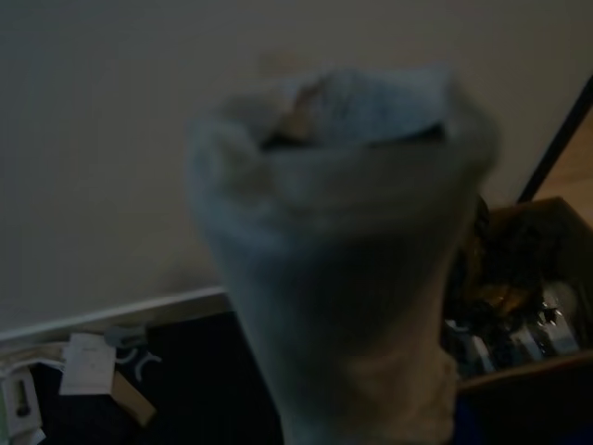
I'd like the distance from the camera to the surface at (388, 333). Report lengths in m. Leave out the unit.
0.104
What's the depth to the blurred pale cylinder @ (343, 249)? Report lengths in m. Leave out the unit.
0.091
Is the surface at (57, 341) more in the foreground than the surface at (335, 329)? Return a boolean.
false
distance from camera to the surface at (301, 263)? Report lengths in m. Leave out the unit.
0.091
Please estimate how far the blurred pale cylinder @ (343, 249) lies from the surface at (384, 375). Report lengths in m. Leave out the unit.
0.046
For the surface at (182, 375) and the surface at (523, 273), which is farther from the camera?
surface at (182, 375)
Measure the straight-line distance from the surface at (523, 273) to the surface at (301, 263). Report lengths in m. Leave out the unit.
0.459
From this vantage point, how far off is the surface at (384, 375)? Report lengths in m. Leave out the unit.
0.111
